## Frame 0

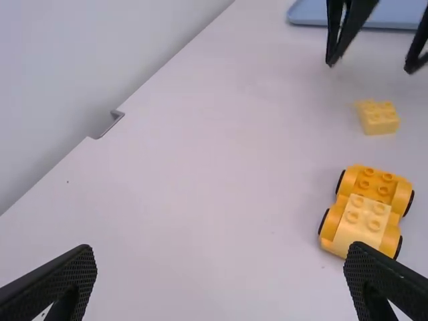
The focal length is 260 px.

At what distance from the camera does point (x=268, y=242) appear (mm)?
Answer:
255 millimetres
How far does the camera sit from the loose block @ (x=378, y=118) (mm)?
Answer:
294 millimetres
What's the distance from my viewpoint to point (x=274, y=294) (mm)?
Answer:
225 millimetres
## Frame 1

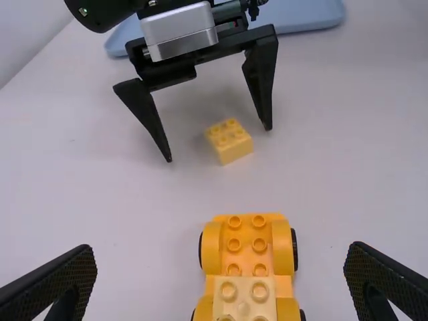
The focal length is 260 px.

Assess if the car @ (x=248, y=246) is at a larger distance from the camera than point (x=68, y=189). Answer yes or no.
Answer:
no
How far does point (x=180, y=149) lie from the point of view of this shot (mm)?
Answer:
264 millimetres
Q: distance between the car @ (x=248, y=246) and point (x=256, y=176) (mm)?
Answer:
74 millimetres
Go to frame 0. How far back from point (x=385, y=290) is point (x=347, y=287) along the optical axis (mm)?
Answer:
143 millimetres
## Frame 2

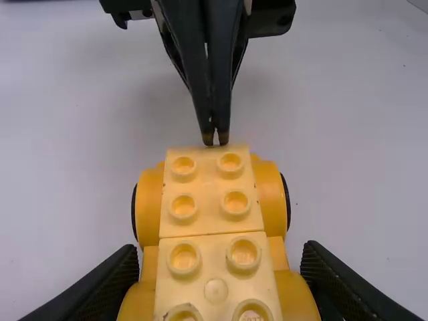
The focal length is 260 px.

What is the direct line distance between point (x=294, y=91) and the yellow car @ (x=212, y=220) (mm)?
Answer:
142 millimetres
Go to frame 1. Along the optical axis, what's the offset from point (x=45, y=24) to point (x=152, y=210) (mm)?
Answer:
-334 millimetres
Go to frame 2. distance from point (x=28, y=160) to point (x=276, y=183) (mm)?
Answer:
144 millimetres
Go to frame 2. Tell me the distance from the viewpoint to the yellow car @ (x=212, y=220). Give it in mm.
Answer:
80 millimetres
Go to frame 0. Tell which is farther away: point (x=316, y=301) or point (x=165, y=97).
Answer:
point (x=165, y=97)
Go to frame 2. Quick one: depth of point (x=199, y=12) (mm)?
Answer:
84 millimetres
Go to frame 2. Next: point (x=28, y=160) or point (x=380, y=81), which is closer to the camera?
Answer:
point (x=28, y=160)
